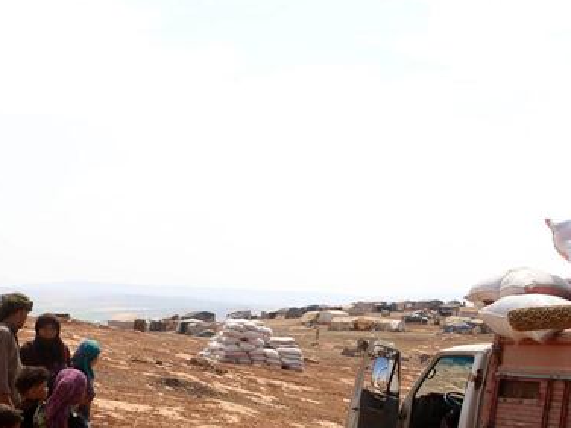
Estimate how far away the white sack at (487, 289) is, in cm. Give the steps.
Opposite edges: (466, 296), (500, 286)
Physical span ≈ 31.9 cm
Span in the image = √((500 − 466)² + (296 − 286)²) = 35 px
Focal length ≈ 1090 px
Depth = focal length × physical span ÷ span in the image = 1090 × 31.9 ÷ 35 = 993.5 cm
